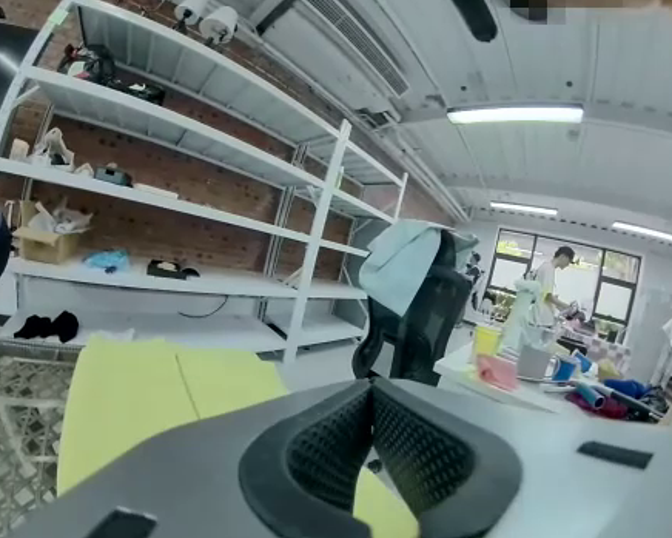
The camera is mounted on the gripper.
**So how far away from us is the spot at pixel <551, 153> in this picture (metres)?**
roughly 2.00 metres

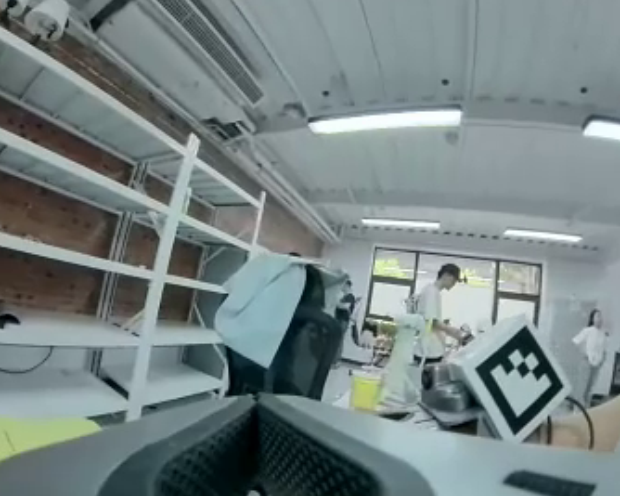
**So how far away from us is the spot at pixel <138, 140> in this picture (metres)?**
roughly 1.56 metres

